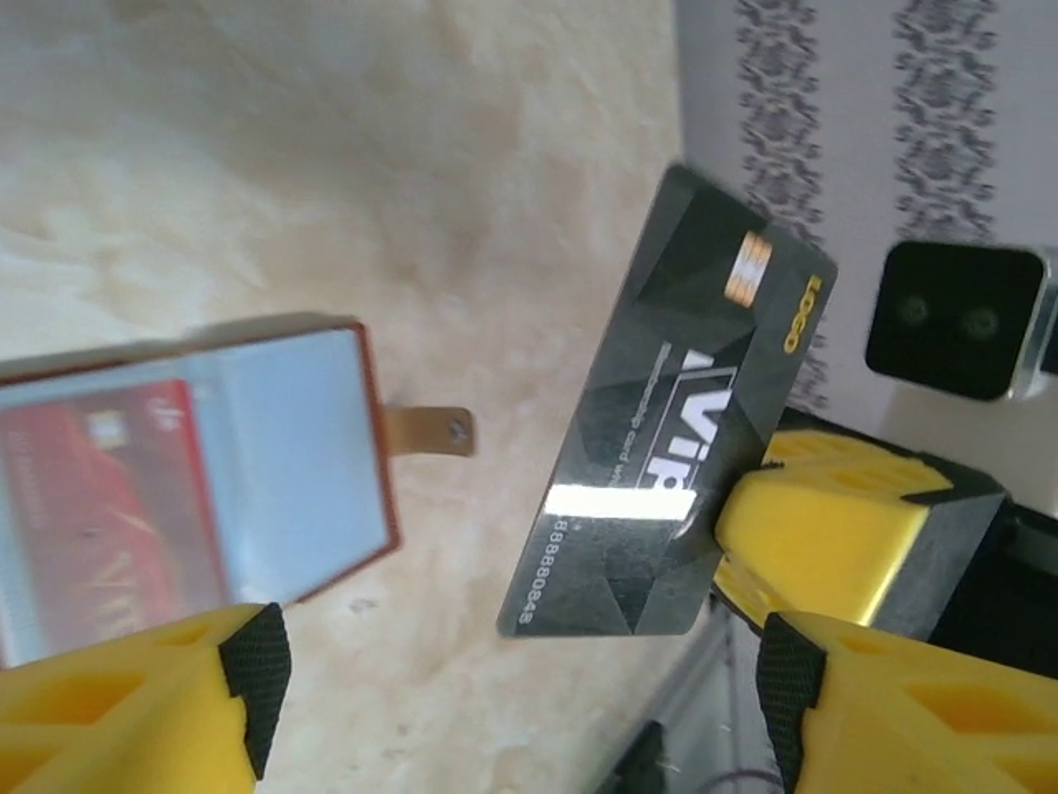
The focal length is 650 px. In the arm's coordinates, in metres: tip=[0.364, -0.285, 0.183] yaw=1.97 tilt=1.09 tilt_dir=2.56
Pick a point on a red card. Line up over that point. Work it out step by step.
Red card: at (104, 470)
Spot straight below the gripper: (45, 540)
Offset right in the image ≈ 0.014 m
Offset up in the image ≈ 0.019 m
Image right, in the arm's axes = (cos(yaw), sin(yaw)) = (cos(1.97), sin(1.97)) = (-0.389, 0.921)
Image up, in the arm's axes = (-sin(yaw), cos(yaw)) = (-0.921, -0.389)
Move = offset right × image right + offset up × image up = 0.014 × (-0.389, 0.921) + 0.019 × (-0.921, -0.389) = (-0.023, 0.006) m
Target = tip + move = (0.364, -0.285) + (-0.023, 0.006) = (0.341, -0.279) m
Length of the move = √((-0.023)² + 0.006²) = 0.024 m
Lined up before the move (within 0.02 m)? 0.024 ≥ 0.02, so no
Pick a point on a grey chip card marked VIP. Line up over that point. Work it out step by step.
Grey chip card marked VIP: at (721, 298)
Spot straight below the gripper: (45, 540)
Offset right in the image ≈ 0.036 m
Offset up in the image ≈ 0.054 m
Image right, in the arm's axes = (cos(yaw), sin(yaw)) = (cos(1.97), sin(1.97)) = (-0.389, 0.921)
Image up, in the arm's axes = (-sin(yaw), cos(yaw)) = (-0.921, -0.389)
Move = offset right × image right + offset up × image up = 0.036 × (-0.389, 0.921) + 0.054 × (-0.921, -0.389) = (-0.064, 0.012) m
Target = tip + move = (0.364, -0.285) + (-0.064, 0.012) = (0.300, -0.273) m
Length of the move = √((-0.064)² + 0.012²) = 0.065 m
Lined up before the move (within 0.02 m)? 0.065 ≥ 0.02, so no
